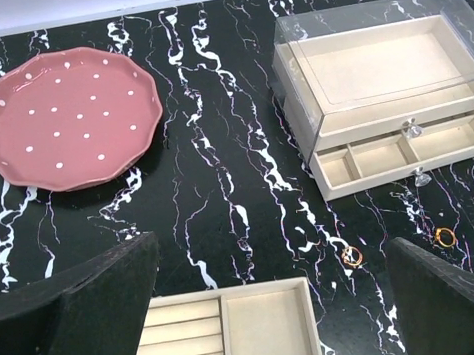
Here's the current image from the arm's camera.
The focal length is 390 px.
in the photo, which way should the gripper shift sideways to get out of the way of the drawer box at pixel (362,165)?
left

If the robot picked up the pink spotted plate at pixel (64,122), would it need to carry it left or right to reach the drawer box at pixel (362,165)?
right

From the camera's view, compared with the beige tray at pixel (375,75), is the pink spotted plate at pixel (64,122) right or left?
left

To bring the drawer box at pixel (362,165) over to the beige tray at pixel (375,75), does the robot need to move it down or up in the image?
up

